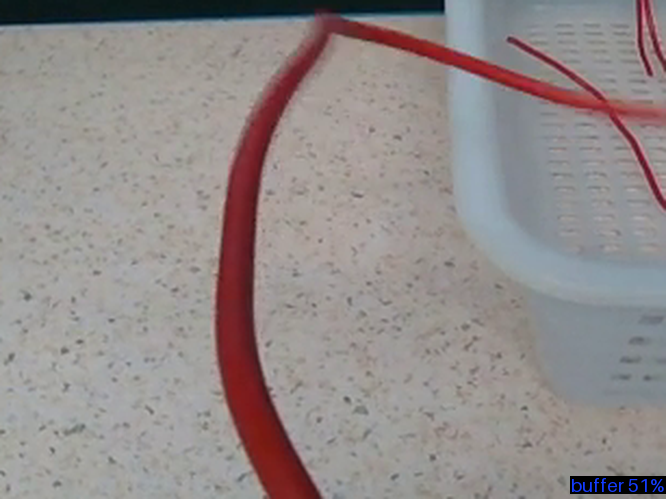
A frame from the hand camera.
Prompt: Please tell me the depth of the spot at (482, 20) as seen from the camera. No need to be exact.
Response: Estimated at 11 inches.

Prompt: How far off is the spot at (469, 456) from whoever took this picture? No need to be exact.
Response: Looks like 11 inches.

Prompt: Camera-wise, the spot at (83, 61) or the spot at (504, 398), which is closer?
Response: The closer one is the spot at (504, 398).

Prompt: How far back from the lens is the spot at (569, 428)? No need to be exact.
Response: About 11 inches from the camera.

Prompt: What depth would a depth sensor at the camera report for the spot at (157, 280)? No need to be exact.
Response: 14 inches, roughly.

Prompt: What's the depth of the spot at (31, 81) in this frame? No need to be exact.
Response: It's roughly 19 inches from the lens.

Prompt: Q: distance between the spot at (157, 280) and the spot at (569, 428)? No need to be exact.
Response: Somewhere around 7 inches.

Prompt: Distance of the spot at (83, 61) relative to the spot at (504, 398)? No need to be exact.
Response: About 12 inches, straight-line.

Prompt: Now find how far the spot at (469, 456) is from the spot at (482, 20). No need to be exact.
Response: Just about 6 inches.

